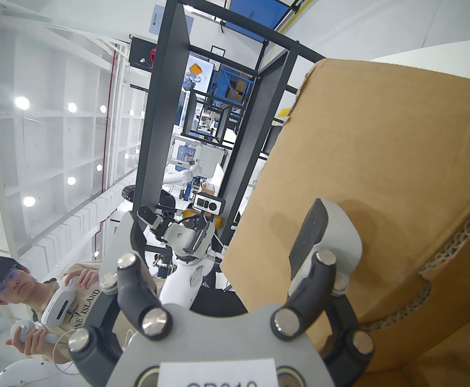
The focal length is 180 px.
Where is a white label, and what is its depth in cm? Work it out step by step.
Position in the image: (218, 373)
Endpoints: (159, 372), (276, 372)
Size in the image = 276 - 159 = 117 px
Actual size: about 3.1 cm
Distance = focal length * actual size / size in the image = 180 * 3.1 / 117 = 4.8 cm
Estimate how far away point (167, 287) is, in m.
0.446
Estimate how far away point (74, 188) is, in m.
4.270
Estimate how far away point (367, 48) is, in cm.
110.1
